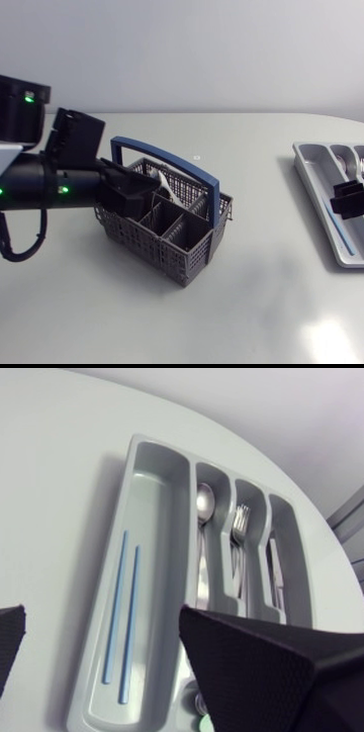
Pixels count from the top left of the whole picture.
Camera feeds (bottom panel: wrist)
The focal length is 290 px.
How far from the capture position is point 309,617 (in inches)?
14.11

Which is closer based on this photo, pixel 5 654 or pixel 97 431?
pixel 5 654

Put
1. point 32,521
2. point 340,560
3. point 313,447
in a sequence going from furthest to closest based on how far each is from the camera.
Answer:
point 313,447
point 340,560
point 32,521

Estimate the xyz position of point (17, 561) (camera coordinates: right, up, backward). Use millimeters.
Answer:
(-166, -13, -262)

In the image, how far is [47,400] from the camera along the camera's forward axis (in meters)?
0.42

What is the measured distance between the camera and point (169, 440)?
0.50 m

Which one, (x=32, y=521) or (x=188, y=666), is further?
(x=32, y=521)

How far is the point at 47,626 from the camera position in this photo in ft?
0.81

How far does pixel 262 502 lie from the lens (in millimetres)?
428

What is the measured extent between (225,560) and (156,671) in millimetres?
162

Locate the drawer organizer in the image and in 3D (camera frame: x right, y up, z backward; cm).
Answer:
(149, 502), at (-4.4, 6.4, -38.8)

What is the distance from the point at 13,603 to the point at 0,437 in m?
0.26

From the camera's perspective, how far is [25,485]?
1.032 feet

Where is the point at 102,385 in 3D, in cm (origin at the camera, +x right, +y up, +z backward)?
(-14.9, 34.7, -52.4)

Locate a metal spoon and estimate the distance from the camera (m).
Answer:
(205,512), 0.402 m

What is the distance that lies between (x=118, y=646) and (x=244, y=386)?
1.975ft

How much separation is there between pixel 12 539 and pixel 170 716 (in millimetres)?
238

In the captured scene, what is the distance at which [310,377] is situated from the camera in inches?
21.81

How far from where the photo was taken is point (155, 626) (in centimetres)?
29.8

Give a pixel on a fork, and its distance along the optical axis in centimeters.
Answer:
(239, 526), 43.1 centimeters
